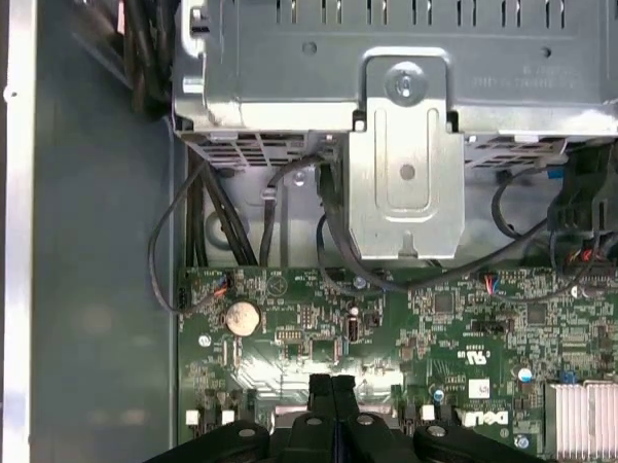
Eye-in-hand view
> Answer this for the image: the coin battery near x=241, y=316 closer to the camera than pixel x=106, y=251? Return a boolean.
False
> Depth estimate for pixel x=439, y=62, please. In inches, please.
It's 7 inches away.
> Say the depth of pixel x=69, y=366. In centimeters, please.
Looks like 13 centimeters.
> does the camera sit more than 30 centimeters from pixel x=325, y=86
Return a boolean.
False
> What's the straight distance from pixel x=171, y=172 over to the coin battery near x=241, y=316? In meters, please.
Around 0.09 meters, point to point.
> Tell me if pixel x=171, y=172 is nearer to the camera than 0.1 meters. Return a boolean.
False
